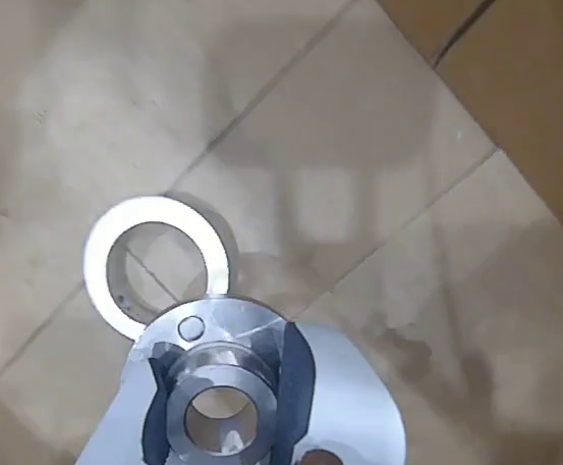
pixel [267, 183] to pixel [431, 155] dist (cm) ... 5.6
pixel [206, 362] depth (from camera) (cm) ... 11.4
pixel [431, 155] farther than pixel [174, 406] by (cm) ... 6.4
measured depth of pixel [469, 66] (cm) ... 14.8
pixel [267, 183] observed depth (cm) ... 18.1
pixel [246, 100] camera depth (cm) ... 17.9
